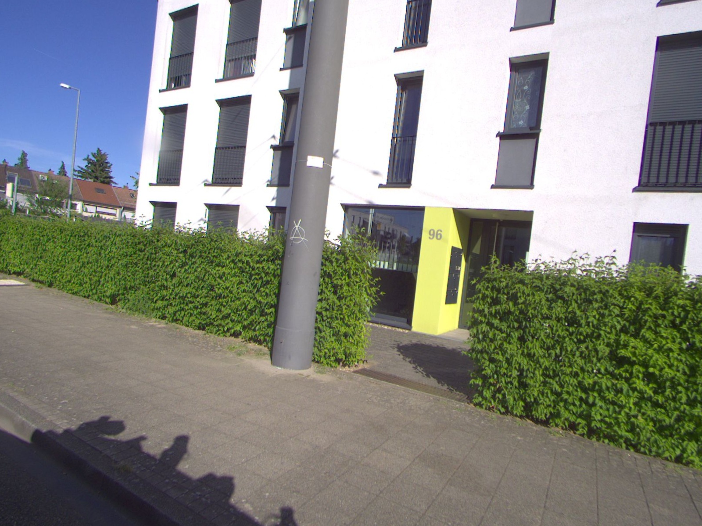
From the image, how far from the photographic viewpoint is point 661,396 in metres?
3.90

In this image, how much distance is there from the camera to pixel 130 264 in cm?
792

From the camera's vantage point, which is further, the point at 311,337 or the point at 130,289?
the point at 130,289

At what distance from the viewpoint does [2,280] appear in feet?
34.7

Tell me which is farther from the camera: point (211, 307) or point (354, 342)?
point (211, 307)

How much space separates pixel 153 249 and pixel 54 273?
3892 millimetres

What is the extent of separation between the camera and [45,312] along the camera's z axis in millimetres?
7232

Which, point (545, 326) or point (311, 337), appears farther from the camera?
point (311, 337)

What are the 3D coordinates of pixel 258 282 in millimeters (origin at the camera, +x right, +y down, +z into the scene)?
(-1364, 273, 6325)

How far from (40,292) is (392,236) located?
28.5 feet

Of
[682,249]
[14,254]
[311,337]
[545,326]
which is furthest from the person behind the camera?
[14,254]

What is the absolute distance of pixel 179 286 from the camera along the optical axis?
283 inches

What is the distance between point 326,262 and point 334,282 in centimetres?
28

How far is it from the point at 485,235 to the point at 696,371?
5.83 metres

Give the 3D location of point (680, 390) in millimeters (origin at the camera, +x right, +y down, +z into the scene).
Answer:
(2893, 1085, 3836)

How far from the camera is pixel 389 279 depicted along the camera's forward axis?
1281 cm

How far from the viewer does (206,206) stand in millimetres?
12363

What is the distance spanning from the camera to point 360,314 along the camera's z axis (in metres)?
5.95

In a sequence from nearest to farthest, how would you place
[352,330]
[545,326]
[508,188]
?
1. [545,326]
2. [352,330]
3. [508,188]

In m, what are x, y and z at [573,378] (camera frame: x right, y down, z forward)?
(2.18, 1.09, 4.26)

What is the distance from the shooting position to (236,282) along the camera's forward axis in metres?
6.57

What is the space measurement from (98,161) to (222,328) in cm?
8726

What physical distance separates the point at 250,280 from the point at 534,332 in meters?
4.01
